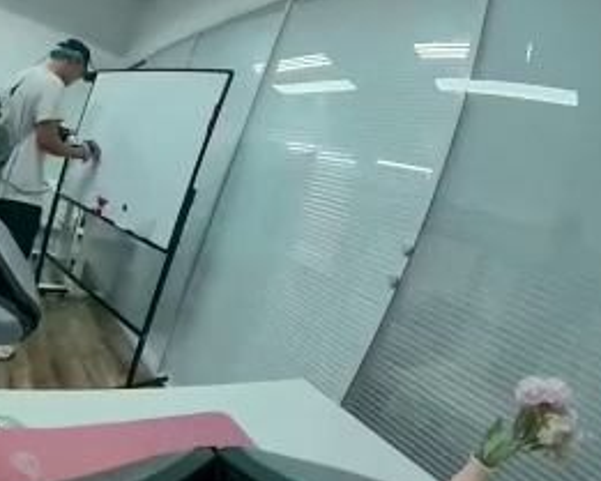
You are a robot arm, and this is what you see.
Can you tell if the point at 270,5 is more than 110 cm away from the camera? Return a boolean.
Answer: true
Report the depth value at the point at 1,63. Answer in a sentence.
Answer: The depth is 267 cm.
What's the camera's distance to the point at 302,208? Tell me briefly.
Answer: Estimated at 142 cm.
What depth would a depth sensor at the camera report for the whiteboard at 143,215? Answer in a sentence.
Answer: I'd say 158 cm.
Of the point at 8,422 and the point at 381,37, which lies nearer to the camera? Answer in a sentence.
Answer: The point at 8,422 is the nearer one.
